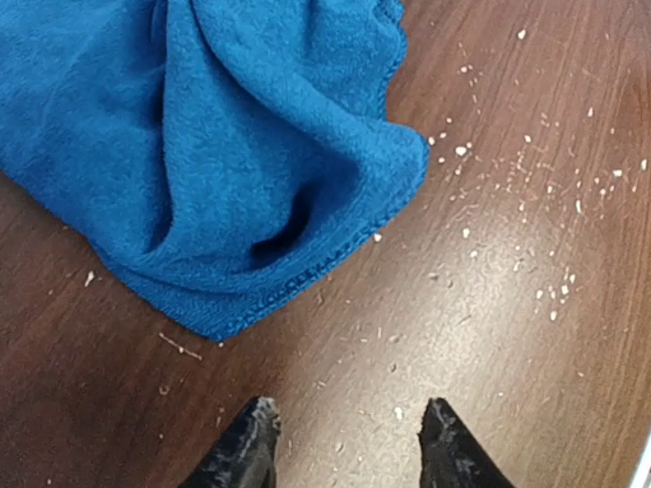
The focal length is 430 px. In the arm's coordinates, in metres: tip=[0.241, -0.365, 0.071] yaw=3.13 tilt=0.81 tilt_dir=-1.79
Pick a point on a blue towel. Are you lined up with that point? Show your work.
Blue towel: at (185, 105)
Spot straight below the gripper: (311, 395)
Offset right in the image ~ -0.051 m
Offset up in the image ~ 0.093 m
Image right, in the arm's axes = (cos(yaw), sin(yaw)) = (cos(3.13), sin(3.13)) = (-1.000, 0.012)
Image up, in the arm's axes = (-sin(yaw), cos(yaw)) = (-0.012, -1.000)
Move = offset right * image right + offset up * image up = -0.051 * (-1.000, 0.012) + 0.093 * (-0.012, -1.000) = (0.050, -0.094) m
Goal = tip + move = (0.241, -0.365) + (0.050, -0.094) = (0.291, -0.459) m
Length of the move = sqrt(0.050**2 + (-0.094)**2) = 0.106 m
Lined up (within 0.02 m)? 0.106 >= 0.02, so no
